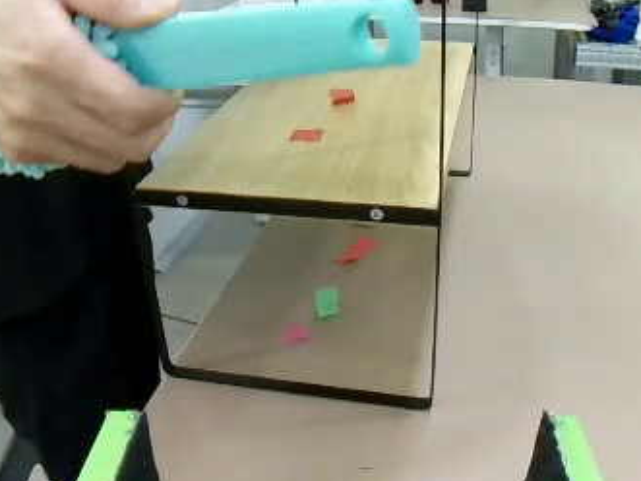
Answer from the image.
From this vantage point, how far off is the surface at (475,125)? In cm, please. The range from the camera to the surface at (475,125) is 96.4 cm.
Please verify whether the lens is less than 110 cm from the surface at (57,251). Yes.
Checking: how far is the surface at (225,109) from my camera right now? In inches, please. The range from the camera to the surface at (225,109) is 22.8 in.
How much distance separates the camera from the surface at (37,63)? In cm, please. The distance between the lens and the surface at (37,63) is 25.4 cm.
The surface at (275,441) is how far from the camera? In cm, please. Measured from the camera, the surface at (275,441) is 47.1 cm away.
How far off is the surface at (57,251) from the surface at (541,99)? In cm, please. The distance of the surface at (541,99) from the surface at (57,251) is about 76.5 cm.
